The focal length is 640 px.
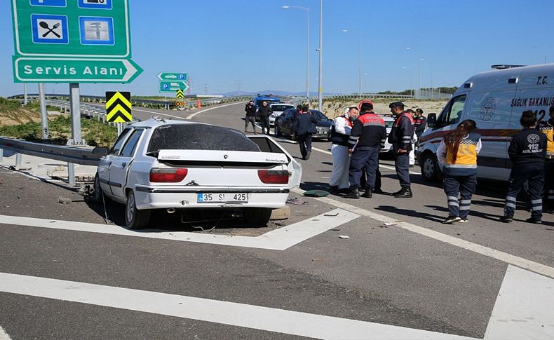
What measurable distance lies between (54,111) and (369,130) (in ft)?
145

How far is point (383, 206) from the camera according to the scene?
11.5 meters

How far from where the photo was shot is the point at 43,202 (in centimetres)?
1118

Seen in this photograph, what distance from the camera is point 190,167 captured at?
8125 mm

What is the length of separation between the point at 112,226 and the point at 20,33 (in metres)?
6.67

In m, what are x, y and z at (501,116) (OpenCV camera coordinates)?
(4.57, -1.10, 13.02)

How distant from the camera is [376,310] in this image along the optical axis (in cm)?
535

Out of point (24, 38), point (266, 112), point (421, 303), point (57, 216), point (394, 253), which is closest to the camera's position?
point (421, 303)

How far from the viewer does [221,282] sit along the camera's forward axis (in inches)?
243

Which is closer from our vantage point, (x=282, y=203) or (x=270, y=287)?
(x=270, y=287)

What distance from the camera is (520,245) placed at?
8219 mm

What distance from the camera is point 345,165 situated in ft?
43.0

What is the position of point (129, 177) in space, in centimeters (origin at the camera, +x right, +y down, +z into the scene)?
(-202, 10, 877)

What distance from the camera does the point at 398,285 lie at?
614 centimetres

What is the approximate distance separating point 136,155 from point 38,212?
2.57 metres

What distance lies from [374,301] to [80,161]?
8478mm

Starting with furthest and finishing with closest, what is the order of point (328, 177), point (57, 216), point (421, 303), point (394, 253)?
1. point (328, 177)
2. point (57, 216)
3. point (394, 253)
4. point (421, 303)

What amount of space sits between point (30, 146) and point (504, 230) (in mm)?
10365

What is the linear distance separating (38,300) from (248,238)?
130 inches

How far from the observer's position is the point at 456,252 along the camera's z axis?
7703mm

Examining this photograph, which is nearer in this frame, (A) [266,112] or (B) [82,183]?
(B) [82,183]

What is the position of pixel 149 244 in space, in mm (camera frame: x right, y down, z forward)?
(-1581, 918, 7910)

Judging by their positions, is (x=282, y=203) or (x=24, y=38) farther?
(x=24, y=38)
